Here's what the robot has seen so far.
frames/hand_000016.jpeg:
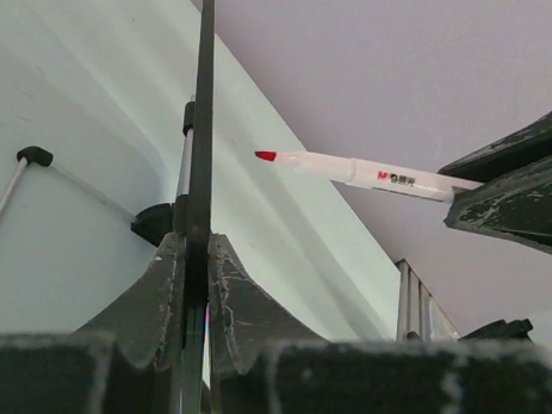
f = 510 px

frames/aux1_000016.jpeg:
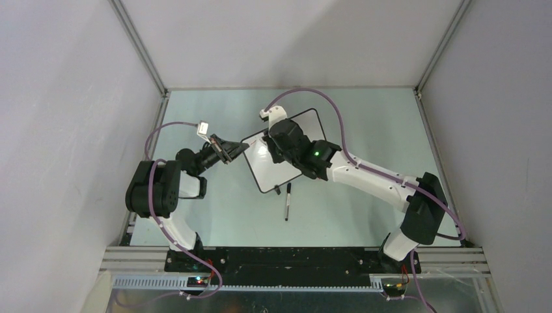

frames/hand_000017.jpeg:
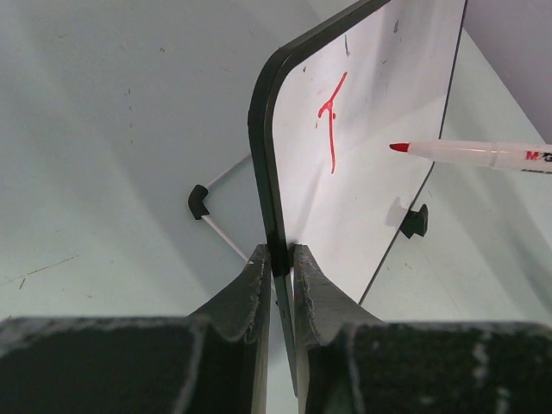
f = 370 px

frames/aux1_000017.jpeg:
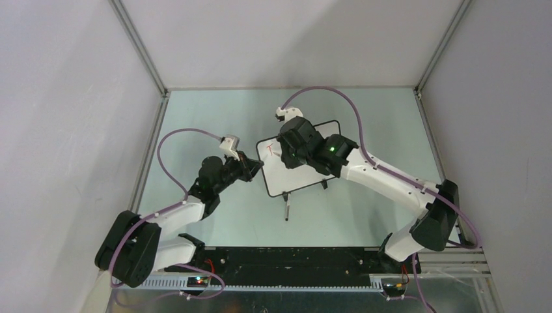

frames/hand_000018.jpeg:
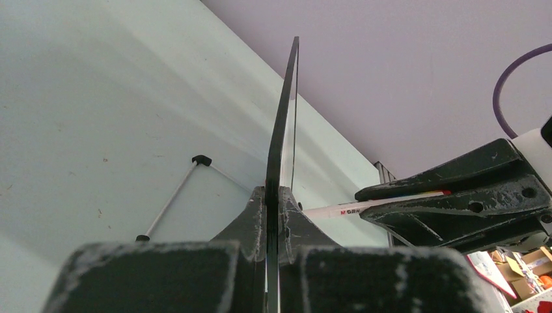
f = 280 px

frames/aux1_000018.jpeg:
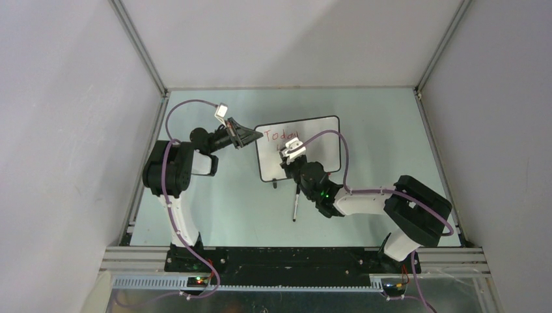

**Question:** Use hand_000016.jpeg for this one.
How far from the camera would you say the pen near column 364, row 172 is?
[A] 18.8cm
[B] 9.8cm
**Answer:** A

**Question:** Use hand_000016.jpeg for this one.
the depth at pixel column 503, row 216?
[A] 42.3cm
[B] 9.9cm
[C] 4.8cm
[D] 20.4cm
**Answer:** D

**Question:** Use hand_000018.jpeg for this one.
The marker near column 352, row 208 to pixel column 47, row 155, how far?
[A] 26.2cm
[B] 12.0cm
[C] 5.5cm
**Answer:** A

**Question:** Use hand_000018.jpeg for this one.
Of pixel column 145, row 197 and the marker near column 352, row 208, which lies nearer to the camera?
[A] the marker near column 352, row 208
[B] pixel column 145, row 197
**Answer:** A

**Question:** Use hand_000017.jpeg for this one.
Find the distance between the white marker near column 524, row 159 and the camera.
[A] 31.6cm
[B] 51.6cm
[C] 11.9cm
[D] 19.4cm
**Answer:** C

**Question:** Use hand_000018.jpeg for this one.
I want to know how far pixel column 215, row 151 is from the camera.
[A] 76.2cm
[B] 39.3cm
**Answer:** B

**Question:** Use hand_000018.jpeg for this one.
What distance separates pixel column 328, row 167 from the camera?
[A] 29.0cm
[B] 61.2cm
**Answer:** B

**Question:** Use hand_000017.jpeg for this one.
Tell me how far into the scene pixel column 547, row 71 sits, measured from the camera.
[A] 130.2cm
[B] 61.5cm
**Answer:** B

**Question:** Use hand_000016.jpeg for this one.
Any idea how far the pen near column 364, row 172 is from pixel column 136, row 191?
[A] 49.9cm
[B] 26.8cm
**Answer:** B

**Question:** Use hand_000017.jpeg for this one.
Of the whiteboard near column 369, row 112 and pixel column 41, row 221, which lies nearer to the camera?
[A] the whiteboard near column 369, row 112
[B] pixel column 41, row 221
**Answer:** A

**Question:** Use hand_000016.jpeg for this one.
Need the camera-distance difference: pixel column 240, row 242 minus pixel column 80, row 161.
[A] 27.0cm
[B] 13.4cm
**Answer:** B

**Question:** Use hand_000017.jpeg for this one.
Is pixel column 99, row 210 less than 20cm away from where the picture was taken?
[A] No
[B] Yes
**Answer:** A

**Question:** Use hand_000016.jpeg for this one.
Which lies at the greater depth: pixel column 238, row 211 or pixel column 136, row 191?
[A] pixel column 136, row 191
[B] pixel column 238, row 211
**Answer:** B

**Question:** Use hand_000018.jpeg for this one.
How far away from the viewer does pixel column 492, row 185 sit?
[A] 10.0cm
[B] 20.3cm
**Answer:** B

